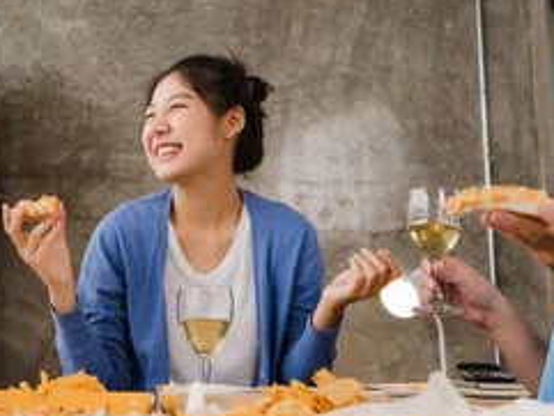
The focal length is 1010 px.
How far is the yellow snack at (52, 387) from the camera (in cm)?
141.5
